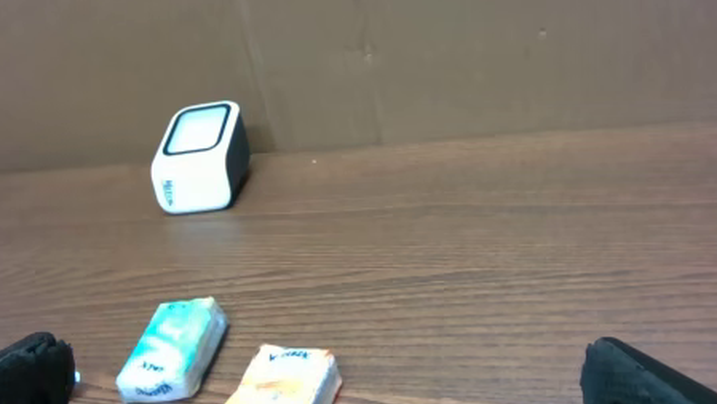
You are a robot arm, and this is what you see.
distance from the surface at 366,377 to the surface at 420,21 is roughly 39 cm
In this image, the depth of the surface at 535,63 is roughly 56 cm.
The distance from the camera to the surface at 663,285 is 36 cm.
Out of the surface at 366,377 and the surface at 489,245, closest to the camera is the surface at 366,377.
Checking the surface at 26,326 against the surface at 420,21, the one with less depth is the surface at 26,326.
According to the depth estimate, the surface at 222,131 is 58 cm from the camera.
